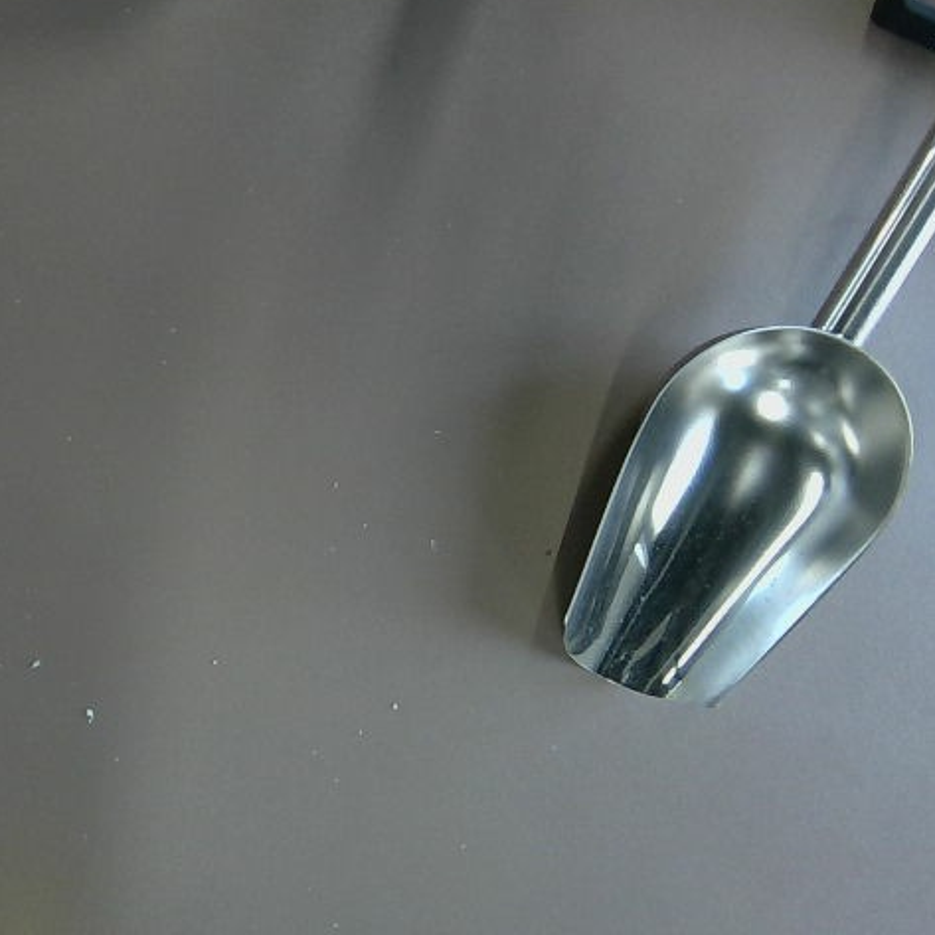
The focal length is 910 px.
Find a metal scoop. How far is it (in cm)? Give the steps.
Position in the image: (764, 475)
Opposite edges: (731, 337), (900, 495)
Apparent span = √((900 - 731)² + (495 - 337)²) = 231 px
Real span ≈ 8.4 cm
Distance = focal length × real span / apparent span = 910 × 8.4 / 231 = 33.1 cm
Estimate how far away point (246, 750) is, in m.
0.345
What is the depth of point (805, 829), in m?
0.372
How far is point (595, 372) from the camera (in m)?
0.356
